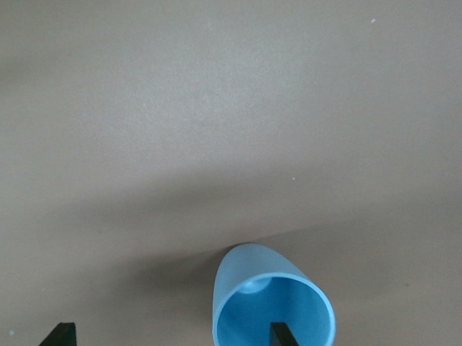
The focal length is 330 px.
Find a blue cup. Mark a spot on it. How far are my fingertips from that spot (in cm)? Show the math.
Where the fingertips would meet: at (173, 329), depth ~ 16.4 cm
Blue cup: at (262, 290), depth ~ 31.4 cm
Forward = object depth - fingertip depth = 31.4 - 16.4 = 15.0 cm
Right of the fingertips ~ 7.6 cm
Down from the fingertips ~ 1.9 cm
Straight-line distance = sqrt(forward**2 + right**2 + down**2) = sqrt(15.0**2 + 7.6**2 + 1.9**2) = 16.9 cm
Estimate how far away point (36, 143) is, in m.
0.284
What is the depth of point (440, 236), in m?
0.304
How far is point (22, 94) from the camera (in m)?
0.275
